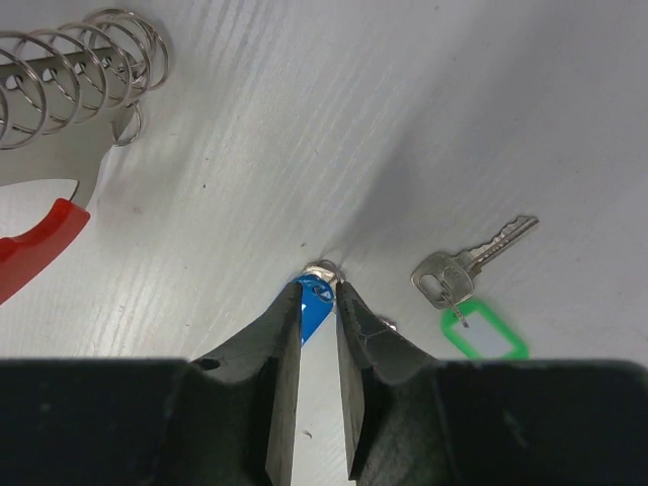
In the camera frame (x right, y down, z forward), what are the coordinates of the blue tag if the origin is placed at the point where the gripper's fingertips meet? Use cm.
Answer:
[0.0, 0.5, 1.9]
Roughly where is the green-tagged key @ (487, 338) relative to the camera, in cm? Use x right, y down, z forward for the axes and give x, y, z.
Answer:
[7.2, 4.1, 17.2]
